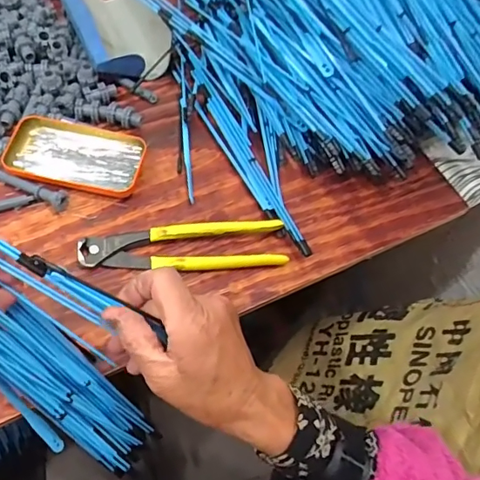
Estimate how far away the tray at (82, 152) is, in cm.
53.2
